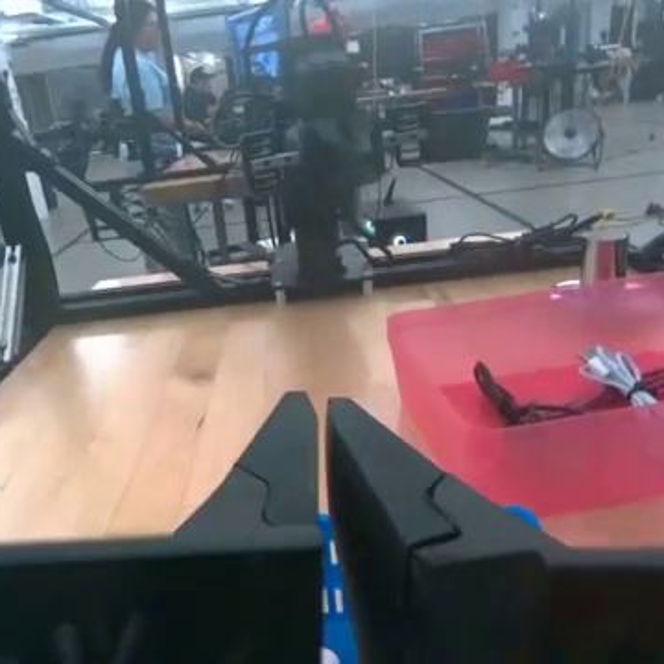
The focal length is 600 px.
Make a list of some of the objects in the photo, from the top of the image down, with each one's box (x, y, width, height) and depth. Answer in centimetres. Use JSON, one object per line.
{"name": "round floor fan", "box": [540, 109, 65, 59], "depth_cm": 399.2}
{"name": "silver metal cup", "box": [581, 229, 48, 55], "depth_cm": 57.0}
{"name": "bundled cable", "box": [579, 347, 78, 59], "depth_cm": 43.0}

